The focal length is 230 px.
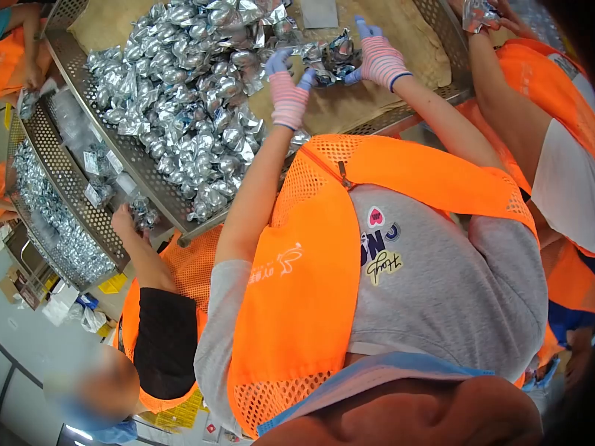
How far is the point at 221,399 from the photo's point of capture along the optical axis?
17.9 centimetres

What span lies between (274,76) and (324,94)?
0.151m

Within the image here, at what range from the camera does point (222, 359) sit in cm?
20.7

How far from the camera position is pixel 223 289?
278 millimetres

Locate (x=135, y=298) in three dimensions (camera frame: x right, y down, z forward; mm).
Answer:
(-396, 194, 438)

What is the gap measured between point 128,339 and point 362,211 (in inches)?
23.36

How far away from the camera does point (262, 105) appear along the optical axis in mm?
483

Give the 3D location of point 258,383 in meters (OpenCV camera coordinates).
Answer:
(-0.032, 0.156, 0.180)

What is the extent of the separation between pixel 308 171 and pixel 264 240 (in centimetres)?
11.3

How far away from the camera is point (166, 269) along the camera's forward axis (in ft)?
1.592

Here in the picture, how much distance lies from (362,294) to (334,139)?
21.6cm

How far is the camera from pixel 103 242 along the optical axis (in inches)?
23.44

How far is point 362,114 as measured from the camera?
47.6 cm

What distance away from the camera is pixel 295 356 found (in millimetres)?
172

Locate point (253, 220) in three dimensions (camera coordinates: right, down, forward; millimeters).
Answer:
(-69, -4, 355)

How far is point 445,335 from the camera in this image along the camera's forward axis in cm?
13.5
